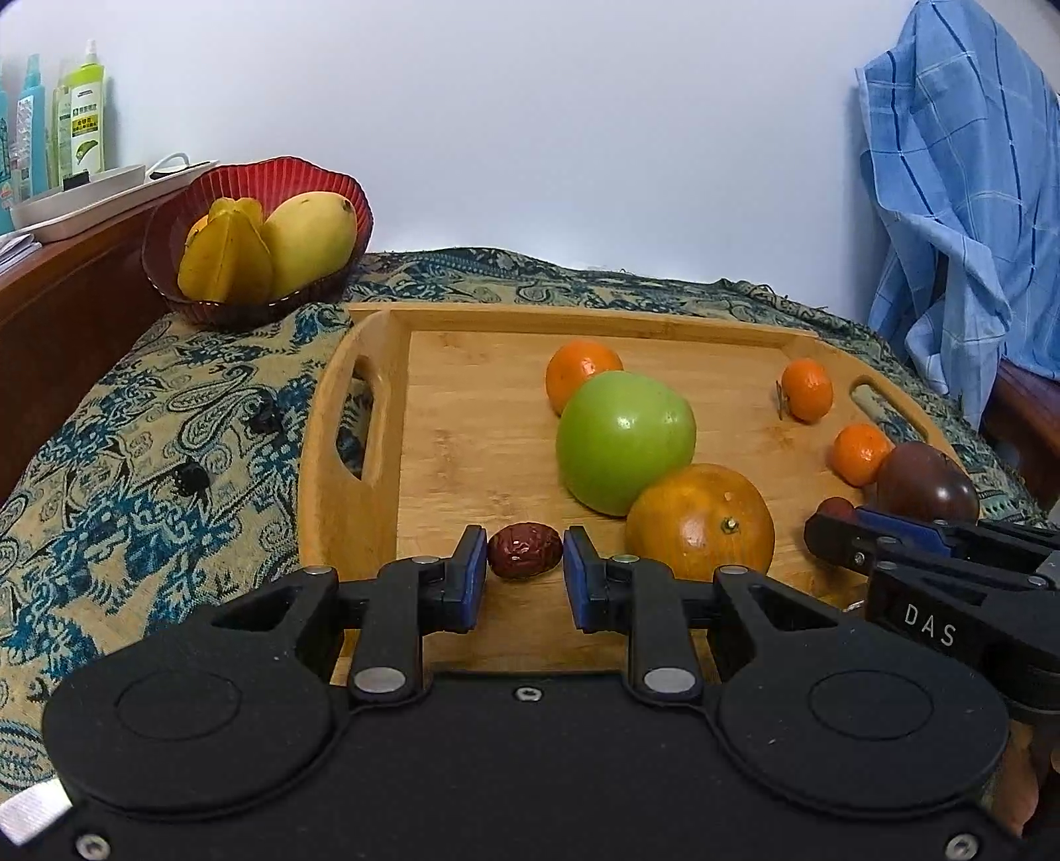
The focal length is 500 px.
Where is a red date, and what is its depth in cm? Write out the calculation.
Position in the image: (524, 550)
Opposite edges: (525, 522), (525, 581)
Apparent size = 581 − 522 = 59 px
Physical size ≈ 2.2 cm
Depth = focal length × physical size / apparent size = 500 × 2.2 / 59 = 18.6 cm
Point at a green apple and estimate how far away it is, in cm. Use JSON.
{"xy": [623, 440], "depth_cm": 18.5}
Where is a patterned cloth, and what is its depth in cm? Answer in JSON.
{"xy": [165, 424], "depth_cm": 24.0}
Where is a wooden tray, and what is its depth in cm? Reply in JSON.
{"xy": [463, 424], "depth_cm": 25.2}
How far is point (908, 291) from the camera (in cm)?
60.4
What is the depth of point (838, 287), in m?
0.689
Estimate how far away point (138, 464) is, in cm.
20.8
